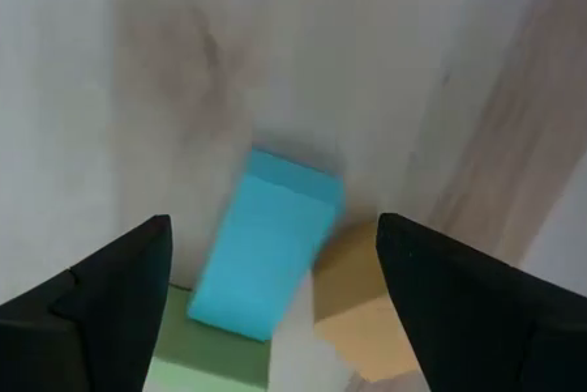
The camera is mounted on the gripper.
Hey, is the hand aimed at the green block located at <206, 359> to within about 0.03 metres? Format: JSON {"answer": false}
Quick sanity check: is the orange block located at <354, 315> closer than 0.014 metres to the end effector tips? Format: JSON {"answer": false}
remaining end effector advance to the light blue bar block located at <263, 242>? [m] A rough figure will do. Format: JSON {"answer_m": 0.01}
